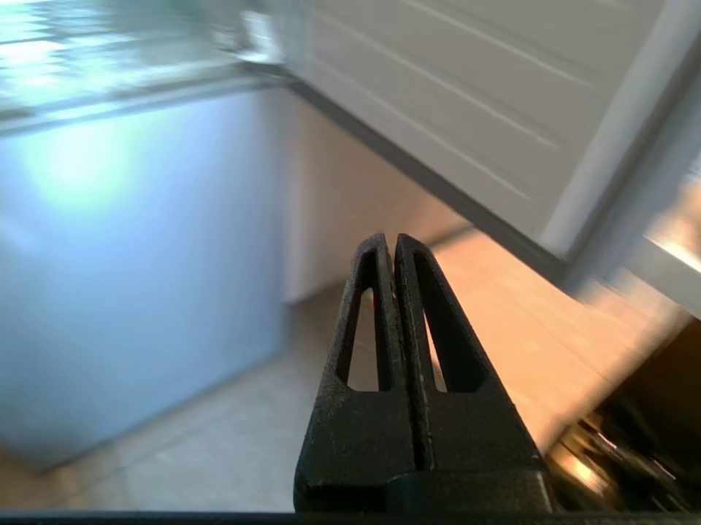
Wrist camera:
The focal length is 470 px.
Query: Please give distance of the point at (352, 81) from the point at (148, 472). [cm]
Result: 95.8 centimeters
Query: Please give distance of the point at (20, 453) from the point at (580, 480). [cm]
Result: 122.0 centimeters
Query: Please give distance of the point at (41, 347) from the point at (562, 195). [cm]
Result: 82.6 centimeters
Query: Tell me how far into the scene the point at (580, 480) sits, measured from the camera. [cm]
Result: 111.0 centimeters
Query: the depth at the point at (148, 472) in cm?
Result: 104.7 centimeters
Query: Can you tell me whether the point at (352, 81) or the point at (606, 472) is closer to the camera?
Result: the point at (352, 81)
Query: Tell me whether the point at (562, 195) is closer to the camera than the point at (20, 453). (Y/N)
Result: Y
